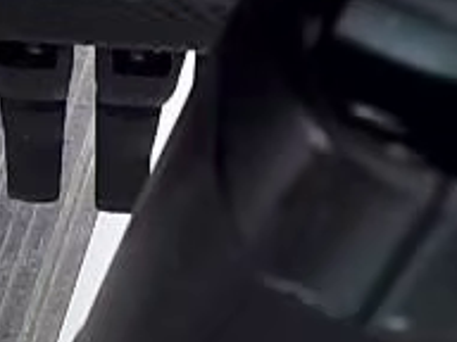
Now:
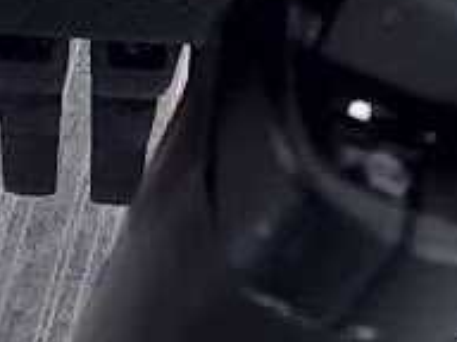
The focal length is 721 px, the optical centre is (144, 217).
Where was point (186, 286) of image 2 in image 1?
on the gripper
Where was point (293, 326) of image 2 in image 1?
on the gripper
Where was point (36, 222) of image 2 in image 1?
out of view
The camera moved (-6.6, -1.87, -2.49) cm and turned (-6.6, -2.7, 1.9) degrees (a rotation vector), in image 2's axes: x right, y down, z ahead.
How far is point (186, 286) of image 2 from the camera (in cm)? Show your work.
In image 1: it moves with the camera, so can't triangulate
Depth ≈ 6.5 cm
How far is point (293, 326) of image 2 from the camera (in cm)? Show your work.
In image 1: it moves with the camera, so can't triangulate
Depth ≈ 6.1 cm
